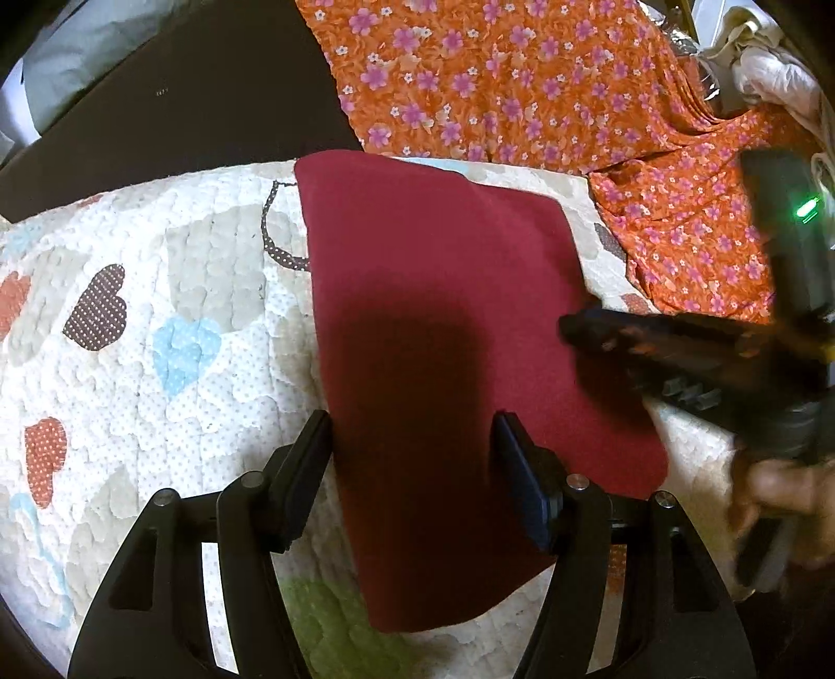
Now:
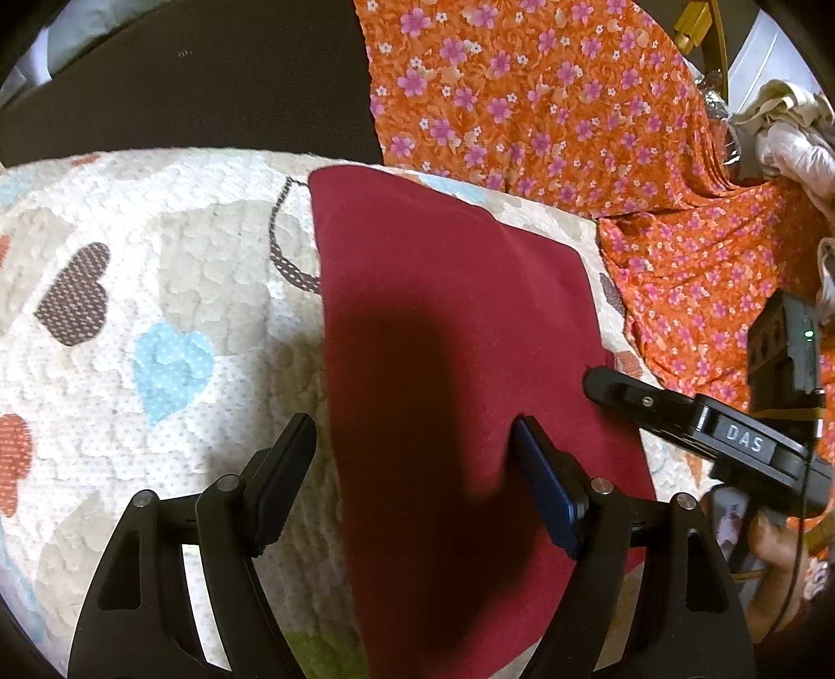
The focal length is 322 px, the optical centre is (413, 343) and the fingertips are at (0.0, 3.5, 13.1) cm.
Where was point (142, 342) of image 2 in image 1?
[159, 335]
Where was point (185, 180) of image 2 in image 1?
[182, 200]
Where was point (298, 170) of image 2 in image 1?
[284, 173]
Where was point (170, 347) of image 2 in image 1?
[183, 334]
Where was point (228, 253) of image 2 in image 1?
[227, 251]
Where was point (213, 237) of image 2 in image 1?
[213, 241]
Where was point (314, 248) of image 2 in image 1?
[303, 234]
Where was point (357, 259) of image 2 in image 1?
[343, 240]
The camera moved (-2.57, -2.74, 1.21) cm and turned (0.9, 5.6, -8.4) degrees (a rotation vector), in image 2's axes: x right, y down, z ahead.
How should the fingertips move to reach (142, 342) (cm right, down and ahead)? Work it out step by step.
Match in image 1: (159, 335)
Lens distortion: too large to triangulate
Depth ≈ 13.1 cm
Right of the camera ≈ -15.0 cm
Down from the camera ≈ 0.0 cm
Offset = (right, down, depth) - fingertips = (-15.0, 0.0, 13.1) - (0.0, 3.5, 13.1) = (-15.0, -3.5, 0.0) cm
Would closing now pinch that exact spot? no
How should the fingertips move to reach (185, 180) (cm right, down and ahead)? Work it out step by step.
Match in image 1: (182, 200)
Lens distortion: large, but it has little effect on this depth
Corrected for the turn = (182, 200) rotated by (-0.9, -5.6, 8.4) degrees = (158, 159)
Shift in x = 158 - 185 = -27 px
Pixels from centre = 158 - 413 = -255 px
Depth = (focal length * move right - pixels from centre * move ahead) / shift = (322 * (-2.57) - (-255) * 1.21) / (-27) = (-827.54 - (-308.55)) / (-27) = -518.99 / (-27) = 19.2 cm
Right of the camera ≈ -19.0 cm
Down from the camera ≈ -13.6 cm
Offset = (right, down, depth) - fingertips = (-19.0, -13.6, 19.2) - (0.0, 3.5, 13.1) = (-19.0, -17.1, 6.1) cm
Would closing now pinch that exact spot? no
